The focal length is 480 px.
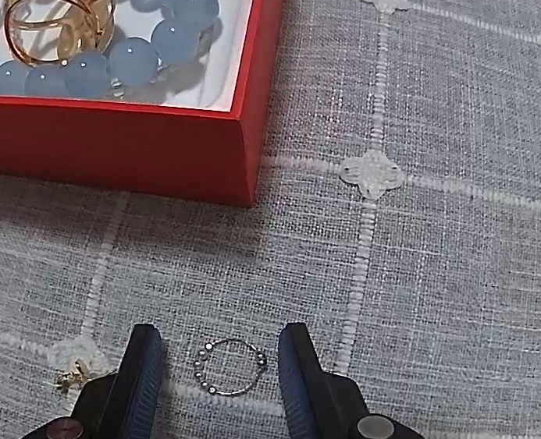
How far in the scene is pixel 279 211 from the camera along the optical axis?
5.30 inches

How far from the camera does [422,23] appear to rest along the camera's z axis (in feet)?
0.51

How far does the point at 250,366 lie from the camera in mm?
121

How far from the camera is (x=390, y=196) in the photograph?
0.14 meters

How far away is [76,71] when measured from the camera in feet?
0.34

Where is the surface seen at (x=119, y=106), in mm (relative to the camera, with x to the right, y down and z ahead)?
(-28, -21, 86)

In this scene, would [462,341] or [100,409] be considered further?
[462,341]

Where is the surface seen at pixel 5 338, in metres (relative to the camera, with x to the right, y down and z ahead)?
(-0.078, 0.036, 0.124)

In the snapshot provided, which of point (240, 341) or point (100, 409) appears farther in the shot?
point (240, 341)

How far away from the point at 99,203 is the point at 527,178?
0.13 metres

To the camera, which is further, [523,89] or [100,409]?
[523,89]

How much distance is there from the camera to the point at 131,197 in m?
0.14

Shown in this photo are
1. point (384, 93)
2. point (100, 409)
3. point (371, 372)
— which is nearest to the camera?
point (100, 409)

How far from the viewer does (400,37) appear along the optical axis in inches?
6.00

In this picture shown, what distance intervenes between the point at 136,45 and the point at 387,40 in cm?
8.7

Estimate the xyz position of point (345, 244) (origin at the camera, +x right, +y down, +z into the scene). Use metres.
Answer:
(0.021, 0.007, 0.131)

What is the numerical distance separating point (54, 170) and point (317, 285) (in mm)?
82

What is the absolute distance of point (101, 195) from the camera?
0.14 m

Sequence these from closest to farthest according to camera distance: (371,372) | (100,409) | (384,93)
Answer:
(100,409), (371,372), (384,93)

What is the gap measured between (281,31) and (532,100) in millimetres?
91

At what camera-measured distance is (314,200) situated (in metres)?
0.14

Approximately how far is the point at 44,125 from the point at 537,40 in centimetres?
17.1

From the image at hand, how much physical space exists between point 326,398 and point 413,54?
11.5cm
